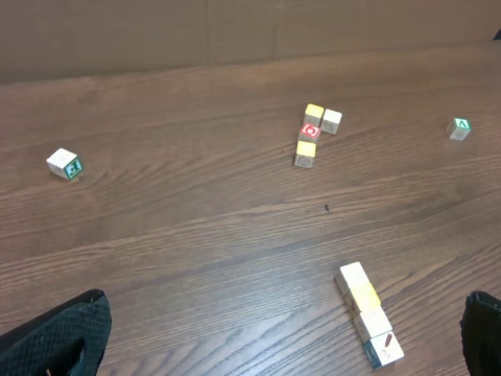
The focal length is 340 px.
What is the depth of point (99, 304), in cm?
8.9
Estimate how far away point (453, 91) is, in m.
0.773
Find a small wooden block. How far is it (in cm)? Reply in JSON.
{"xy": [332, 119], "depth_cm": 61.4}
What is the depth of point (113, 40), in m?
0.621
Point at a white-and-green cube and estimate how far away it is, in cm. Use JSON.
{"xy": [65, 163], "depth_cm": 47.9}
